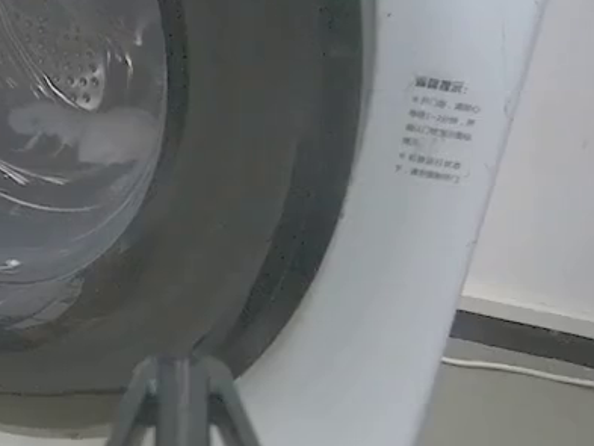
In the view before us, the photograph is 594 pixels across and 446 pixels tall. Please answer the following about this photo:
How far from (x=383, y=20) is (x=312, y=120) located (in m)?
0.058

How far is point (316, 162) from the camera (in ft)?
1.067

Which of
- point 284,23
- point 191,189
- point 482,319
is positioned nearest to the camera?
point 284,23

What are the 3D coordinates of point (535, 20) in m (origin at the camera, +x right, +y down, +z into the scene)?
(0.093, -0.079, 0.331)

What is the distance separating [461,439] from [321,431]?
463 millimetres

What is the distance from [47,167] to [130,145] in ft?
0.222

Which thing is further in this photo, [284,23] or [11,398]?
[11,398]

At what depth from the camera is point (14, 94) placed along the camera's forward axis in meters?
0.455

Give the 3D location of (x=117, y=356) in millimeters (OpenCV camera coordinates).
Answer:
(-102, 75, 409)

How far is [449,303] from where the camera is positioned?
393mm

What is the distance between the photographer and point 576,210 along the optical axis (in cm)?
93.3

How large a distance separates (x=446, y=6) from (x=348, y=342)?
177 mm

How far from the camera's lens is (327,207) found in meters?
0.335

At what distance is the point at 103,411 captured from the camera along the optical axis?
42.6 cm

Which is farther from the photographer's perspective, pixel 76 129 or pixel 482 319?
pixel 482 319

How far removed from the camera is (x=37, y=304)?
424 millimetres

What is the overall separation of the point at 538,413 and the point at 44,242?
67.2cm

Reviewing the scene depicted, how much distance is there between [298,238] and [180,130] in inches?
2.99

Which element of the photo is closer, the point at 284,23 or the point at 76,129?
the point at 284,23

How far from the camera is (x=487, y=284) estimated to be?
0.998m

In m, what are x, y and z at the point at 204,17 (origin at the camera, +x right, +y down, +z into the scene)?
(-0.041, -0.087, 0.330)

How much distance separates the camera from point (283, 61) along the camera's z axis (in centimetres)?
31.9

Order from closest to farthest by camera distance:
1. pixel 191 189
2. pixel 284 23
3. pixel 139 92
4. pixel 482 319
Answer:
pixel 284 23 < pixel 191 189 < pixel 139 92 < pixel 482 319
